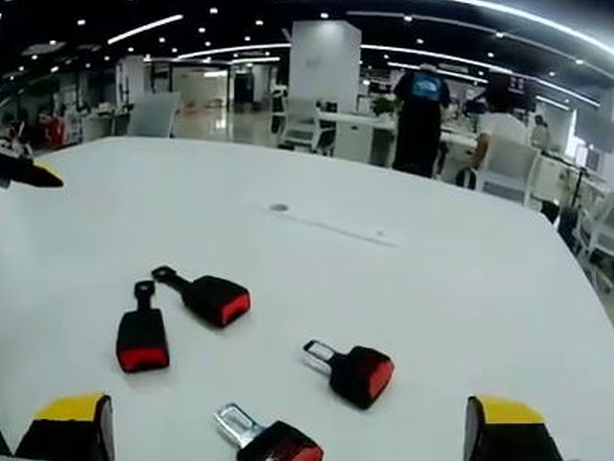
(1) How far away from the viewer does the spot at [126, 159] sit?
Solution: 1175 mm.
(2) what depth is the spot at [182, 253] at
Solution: 483 mm.
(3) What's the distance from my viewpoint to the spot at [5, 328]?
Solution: 260 mm.
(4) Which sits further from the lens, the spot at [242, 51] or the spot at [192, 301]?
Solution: The spot at [242, 51].
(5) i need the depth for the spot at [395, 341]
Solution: 340 mm.
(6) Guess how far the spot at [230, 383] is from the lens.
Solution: 265 mm.
